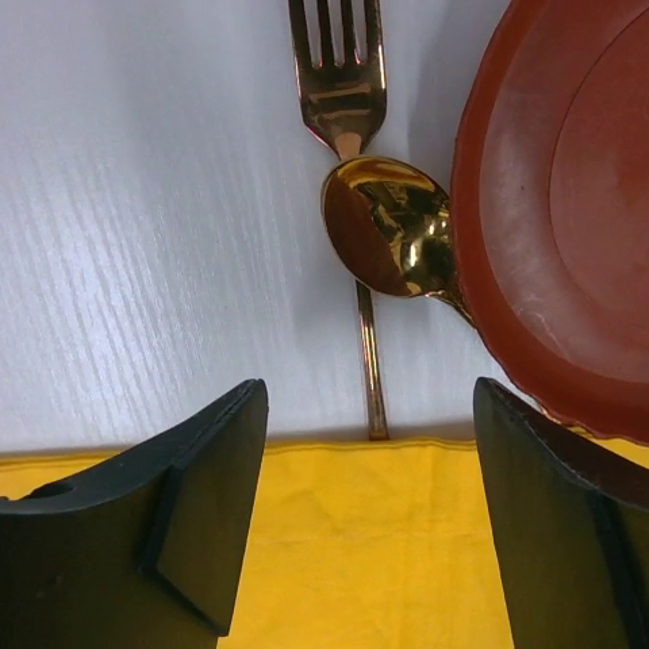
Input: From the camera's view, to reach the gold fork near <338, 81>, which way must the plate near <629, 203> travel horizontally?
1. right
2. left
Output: 2
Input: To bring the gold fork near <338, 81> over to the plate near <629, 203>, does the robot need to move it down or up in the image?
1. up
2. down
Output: 2
